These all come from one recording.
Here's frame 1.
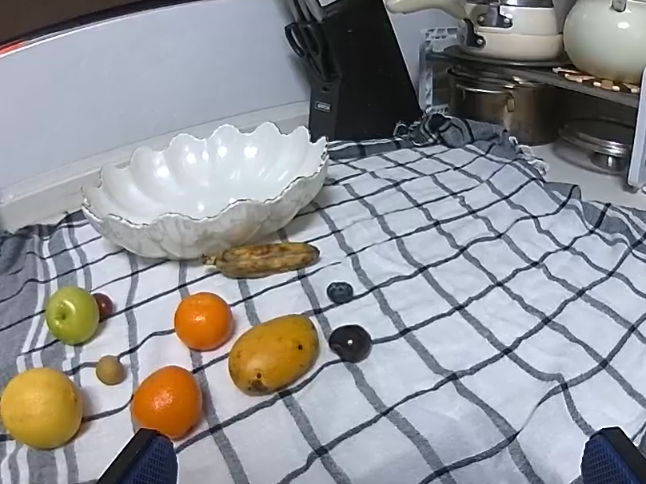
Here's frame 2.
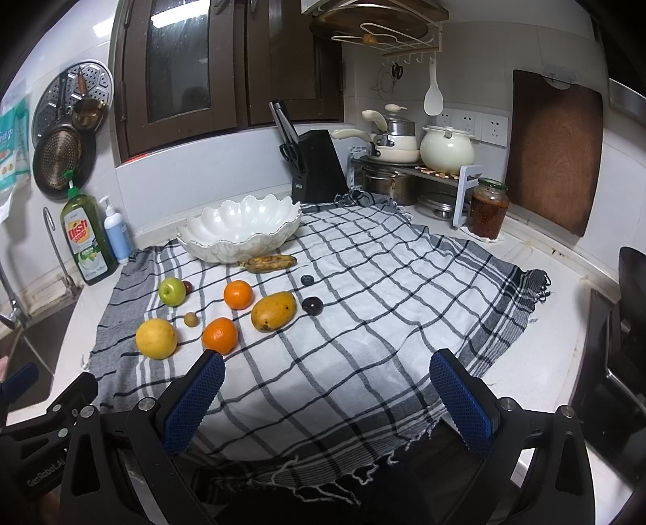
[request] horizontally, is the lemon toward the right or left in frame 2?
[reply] Left
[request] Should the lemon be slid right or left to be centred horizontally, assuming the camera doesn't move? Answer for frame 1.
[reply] Right
